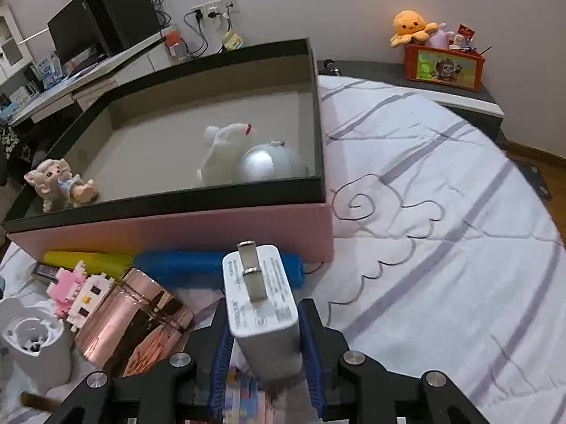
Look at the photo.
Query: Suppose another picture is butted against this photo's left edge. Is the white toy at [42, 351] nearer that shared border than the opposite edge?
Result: yes
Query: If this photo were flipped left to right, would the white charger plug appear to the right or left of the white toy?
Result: left
